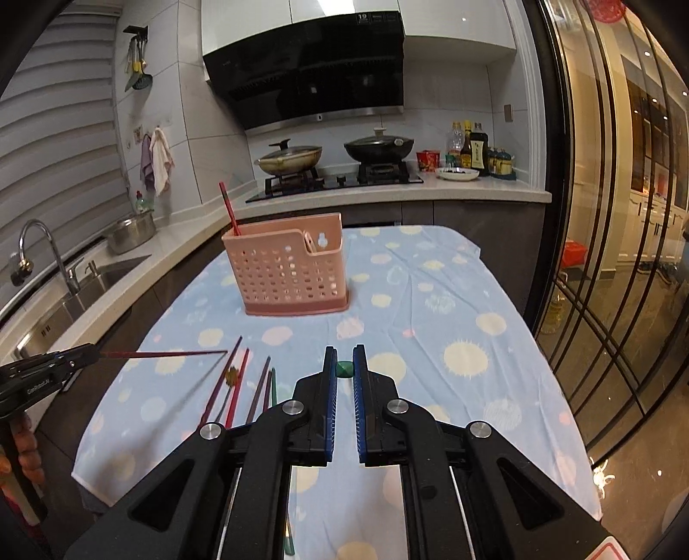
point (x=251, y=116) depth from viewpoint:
117 cm
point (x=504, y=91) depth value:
89 cm
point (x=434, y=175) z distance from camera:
110 cm
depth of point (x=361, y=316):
41 cm
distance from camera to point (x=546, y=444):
19 cm
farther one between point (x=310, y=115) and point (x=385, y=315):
point (x=310, y=115)
